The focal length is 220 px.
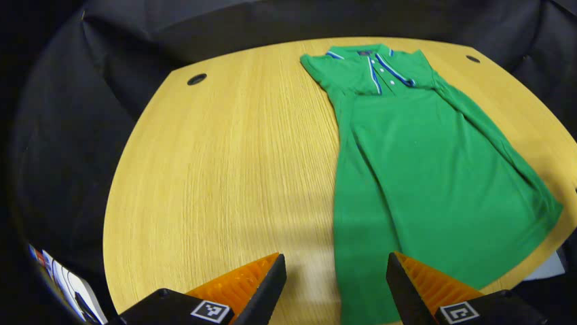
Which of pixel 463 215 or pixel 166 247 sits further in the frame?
pixel 166 247

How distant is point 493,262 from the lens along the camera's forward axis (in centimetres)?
13.7

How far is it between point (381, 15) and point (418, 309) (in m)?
0.734

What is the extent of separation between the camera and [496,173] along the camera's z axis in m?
0.199

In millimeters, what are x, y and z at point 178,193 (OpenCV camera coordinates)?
(-155, 45, 273)

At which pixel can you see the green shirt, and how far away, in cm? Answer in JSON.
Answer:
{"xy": [425, 175], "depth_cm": 22.6}

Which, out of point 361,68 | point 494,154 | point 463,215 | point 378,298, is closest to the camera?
point 378,298

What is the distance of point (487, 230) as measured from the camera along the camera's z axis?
162 mm

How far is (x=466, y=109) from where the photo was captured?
27.5 centimetres

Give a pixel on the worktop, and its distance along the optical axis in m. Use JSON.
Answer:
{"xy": [228, 182], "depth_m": 0.270}

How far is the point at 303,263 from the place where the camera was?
0.194m

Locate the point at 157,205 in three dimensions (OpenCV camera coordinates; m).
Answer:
(-0.194, 0.064, 0.267)

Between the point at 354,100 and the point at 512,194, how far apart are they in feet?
0.975

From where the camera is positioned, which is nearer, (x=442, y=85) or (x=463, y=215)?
(x=463, y=215)

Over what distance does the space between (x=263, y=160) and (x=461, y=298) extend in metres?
0.262

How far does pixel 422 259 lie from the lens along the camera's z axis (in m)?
0.168

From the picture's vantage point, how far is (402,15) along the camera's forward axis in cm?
45.5

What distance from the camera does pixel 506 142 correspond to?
0.702 feet

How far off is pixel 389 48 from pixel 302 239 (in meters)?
0.587
